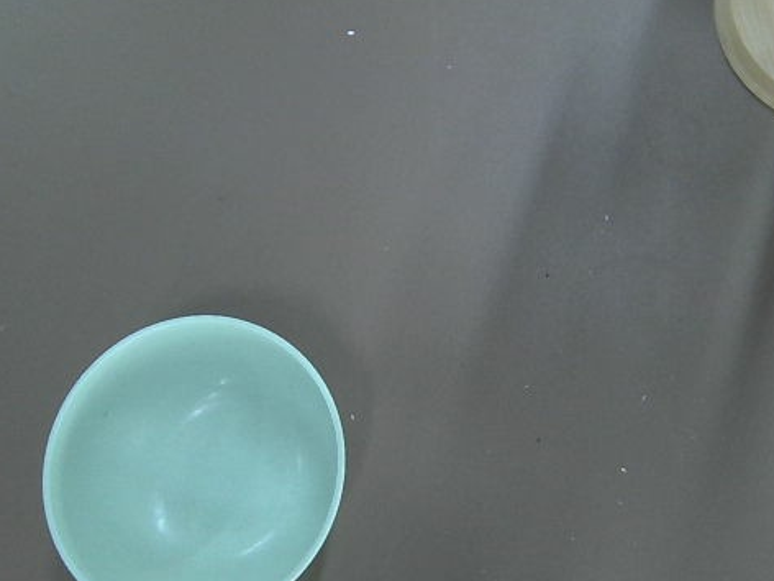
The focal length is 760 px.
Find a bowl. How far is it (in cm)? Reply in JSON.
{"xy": [195, 457], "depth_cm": 37.7}
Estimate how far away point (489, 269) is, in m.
0.394
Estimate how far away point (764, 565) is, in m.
0.351
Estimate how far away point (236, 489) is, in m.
0.373
